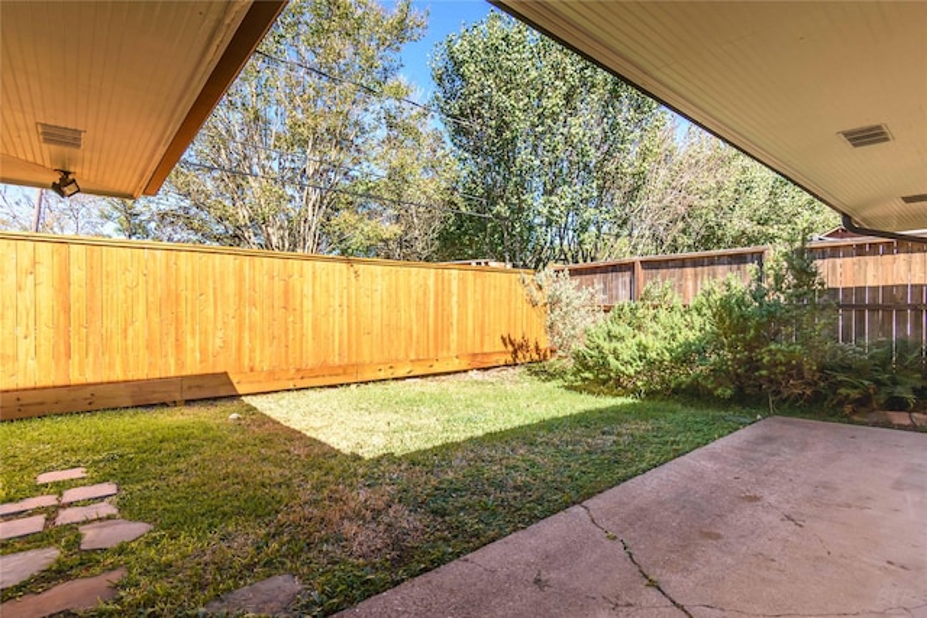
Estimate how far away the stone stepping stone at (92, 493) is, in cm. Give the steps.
Opposite edges: (60, 498), (117, 487)
Real size ≈ 31.5 cm
Size in pixels = sqrt((117 - 60)^2 + (498 - 487)^2) = 58 px
Focal length ≈ 480 px
Distance from the camera = focal length * real size / size in pixels = 480 * 31.5 / 58 = 260.7 cm
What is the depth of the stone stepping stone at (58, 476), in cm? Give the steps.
Opposite edges: (36, 479), (86, 471)
Real size ≈ 30.8 cm
Size in pixels = sqrt((86 - 36)^2 + (479 - 471)^2) = 51 px
Distance from the camera = focal length * real size / size in pixels = 480 * 30.8 / 51 = 289.9 cm
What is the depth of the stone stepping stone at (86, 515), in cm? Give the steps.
Opposite edges: (54, 521), (117, 509)
Real size ≈ 31.5 cm
Size in pixels = sqrt((117 - 54)^2 + (521 - 509)^2) = 64 px
Distance from the camera = focal length * real size / size in pixels = 480 * 31.5 / 64 = 236.2 cm
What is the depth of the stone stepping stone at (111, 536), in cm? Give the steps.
Opposite edges: (80, 538), (151, 527)
Real size ≈ 31.8 cm
Size in pixels = sqrt((151 - 80)^2 + (538 - 527)^2) = 72 px
Distance from the camera = focal length * real size / size in pixels = 480 * 31.8 / 72 = 212.0 cm
